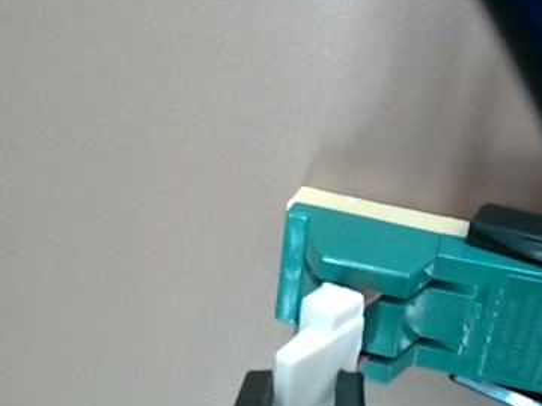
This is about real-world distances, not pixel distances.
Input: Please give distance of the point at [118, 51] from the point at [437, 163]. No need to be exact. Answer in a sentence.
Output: The Euclidean distance from the point at [118, 51] to the point at [437, 163] measures 122mm.
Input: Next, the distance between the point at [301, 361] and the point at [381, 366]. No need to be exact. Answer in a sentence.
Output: The distance separating the point at [301, 361] and the point at [381, 366] is roughly 34mm.
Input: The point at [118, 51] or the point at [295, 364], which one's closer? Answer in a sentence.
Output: The nearer to the camera, of the point at [295, 364] and the point at [118, 51], is the point at [295, 364].
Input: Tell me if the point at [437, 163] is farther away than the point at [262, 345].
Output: no
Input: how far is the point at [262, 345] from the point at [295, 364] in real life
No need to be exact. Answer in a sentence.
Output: The point at [295, 364] and the point at [262, 345] sit about 94mm from each other.
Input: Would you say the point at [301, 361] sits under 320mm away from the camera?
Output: yes
